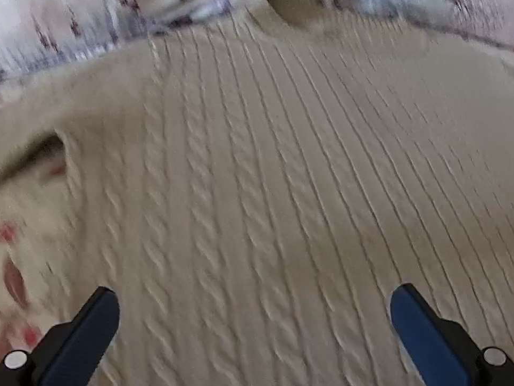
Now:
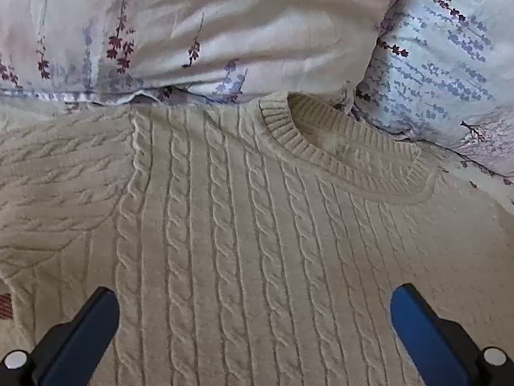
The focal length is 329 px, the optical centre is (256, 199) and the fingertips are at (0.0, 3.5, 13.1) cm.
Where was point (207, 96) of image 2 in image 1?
[206, 16]
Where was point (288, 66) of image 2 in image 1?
out of view
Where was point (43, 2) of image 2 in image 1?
out of view
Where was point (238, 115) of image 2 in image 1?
[232, 20]
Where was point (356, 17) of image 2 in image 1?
out of view
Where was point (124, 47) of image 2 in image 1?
out of view
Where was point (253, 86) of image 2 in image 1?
out of view
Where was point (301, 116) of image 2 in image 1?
[288, 14]
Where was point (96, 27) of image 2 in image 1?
out of view
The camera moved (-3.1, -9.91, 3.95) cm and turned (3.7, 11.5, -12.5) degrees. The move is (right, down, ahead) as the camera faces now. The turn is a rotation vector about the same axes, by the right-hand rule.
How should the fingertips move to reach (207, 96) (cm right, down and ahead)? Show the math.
Same point in image 1: (206, 16)
Lens distortion: too large to triangulate
Estimated depth: about 27.1 cm
Right of the camera: about -4.2 cm
Down from the camera: about -8.9 cm
From the fingertips = (right, down, depth) - fingertips = (-4.2, -8.9, 27.1) - (0.0, 3.5, 13.1) = (-4.2, -12.4, 14.0) cm
Between the fingers? no
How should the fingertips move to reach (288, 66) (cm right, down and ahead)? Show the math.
Same point in image 1: out of view, so can't triangulate
Estimated depth: about 25.0 cm
Right of the camera: about 2.6 cm
Down from the camera: about -10.8 cm
From the fingertips = (right, down, depth) - fingertips = (2.6, -10.8, 25.0) - (0.0, 3.5, 13.1) = (2.6, -14.3, 11.9) cm
Between the fingers? no
